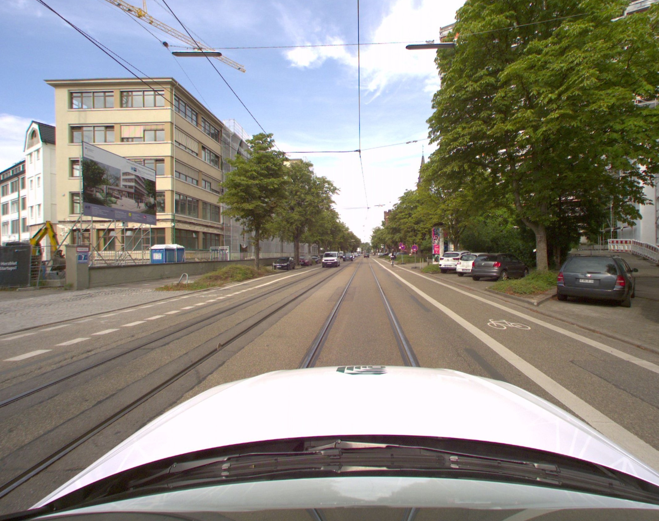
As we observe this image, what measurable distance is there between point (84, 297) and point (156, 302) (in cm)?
356

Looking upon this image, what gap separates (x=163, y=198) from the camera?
35739 mm

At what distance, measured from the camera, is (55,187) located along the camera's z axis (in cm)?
4596

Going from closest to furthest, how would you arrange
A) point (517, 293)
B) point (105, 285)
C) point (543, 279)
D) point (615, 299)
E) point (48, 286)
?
point (615, 299) < point (517, 293) < point (543, 279) < point (48, 286) < point (105, 285)

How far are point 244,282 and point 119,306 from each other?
27.2ft

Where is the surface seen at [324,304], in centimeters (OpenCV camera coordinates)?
(-12, 129, 902)

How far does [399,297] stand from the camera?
9944mm

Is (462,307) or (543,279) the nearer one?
(462,307)

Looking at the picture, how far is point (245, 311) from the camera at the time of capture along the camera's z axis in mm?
8396

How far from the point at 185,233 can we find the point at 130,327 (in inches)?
1517

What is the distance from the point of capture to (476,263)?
14.9 metres

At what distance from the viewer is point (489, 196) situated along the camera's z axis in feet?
52.1

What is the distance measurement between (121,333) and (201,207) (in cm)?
3863

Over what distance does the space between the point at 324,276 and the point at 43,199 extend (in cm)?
4638

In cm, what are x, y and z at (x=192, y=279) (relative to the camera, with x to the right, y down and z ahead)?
(-849, 117, 1984)

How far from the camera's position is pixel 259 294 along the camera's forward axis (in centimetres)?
1193

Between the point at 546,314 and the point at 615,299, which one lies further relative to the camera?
the point at 615,299

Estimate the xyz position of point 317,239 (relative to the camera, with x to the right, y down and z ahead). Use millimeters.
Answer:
(-2007, -3878, 55309)

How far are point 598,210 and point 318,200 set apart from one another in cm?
2566

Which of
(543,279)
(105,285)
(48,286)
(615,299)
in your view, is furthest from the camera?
(105,285)

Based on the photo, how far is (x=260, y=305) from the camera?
30.4ft

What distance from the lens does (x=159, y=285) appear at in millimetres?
16858

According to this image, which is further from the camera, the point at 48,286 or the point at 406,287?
the point at 48,286
